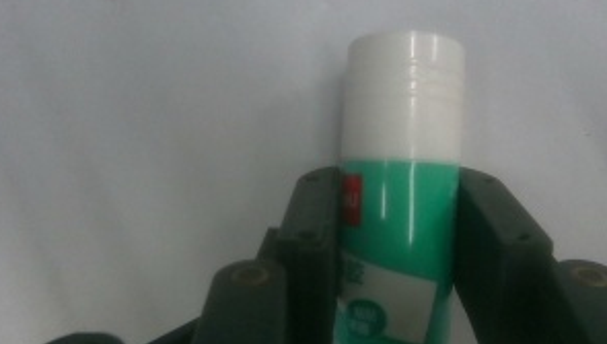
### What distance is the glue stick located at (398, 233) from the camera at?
0.073 m

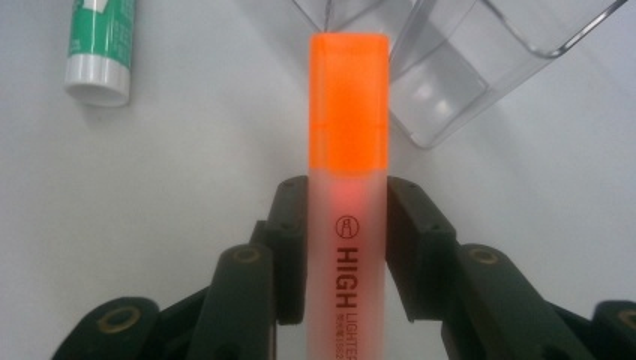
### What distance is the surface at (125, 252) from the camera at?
0.151 m

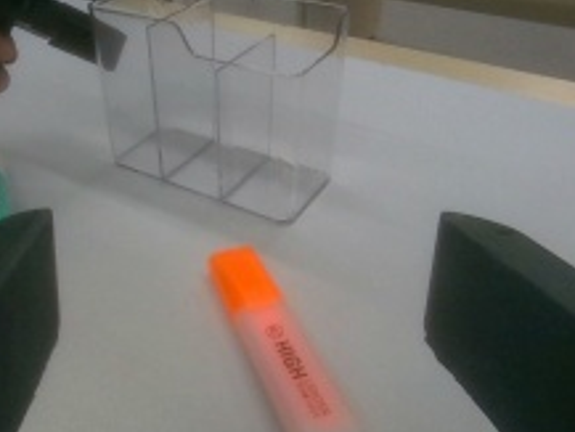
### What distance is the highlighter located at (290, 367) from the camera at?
0.222 m

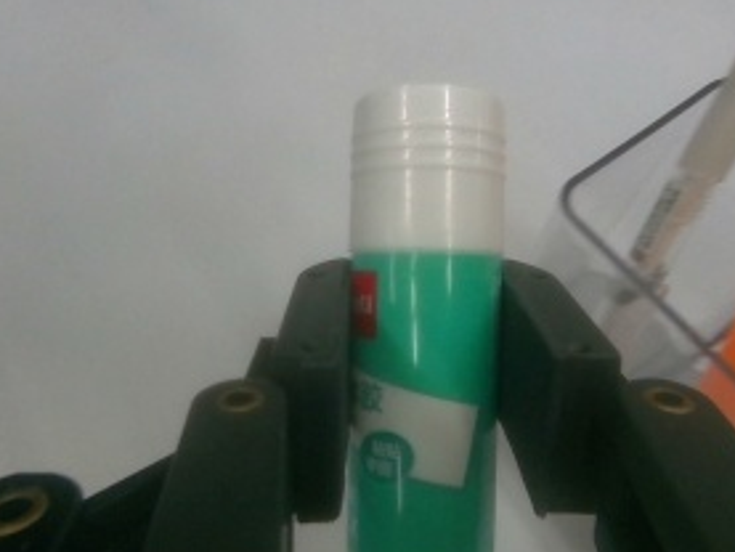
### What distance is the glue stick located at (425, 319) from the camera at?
0.073 m

